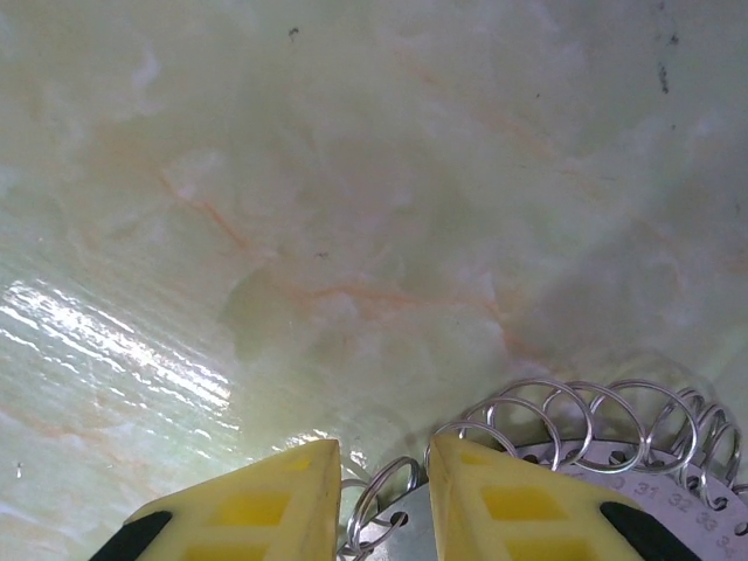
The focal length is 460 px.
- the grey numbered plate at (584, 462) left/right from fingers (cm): right: 5.2
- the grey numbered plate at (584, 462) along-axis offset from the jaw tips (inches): 0.7
